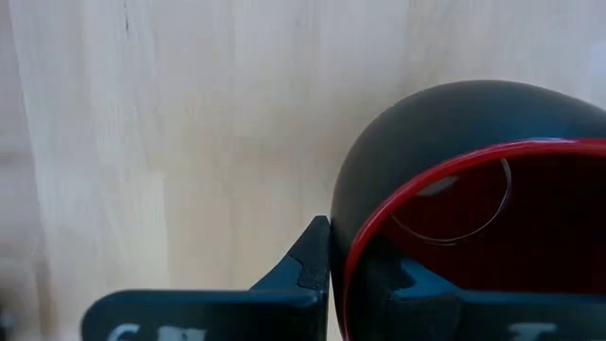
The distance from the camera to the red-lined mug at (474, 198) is fifteen centimetres.
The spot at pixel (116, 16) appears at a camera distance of eighteen centimetres.
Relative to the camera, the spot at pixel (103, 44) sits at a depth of eighteen centimetres.
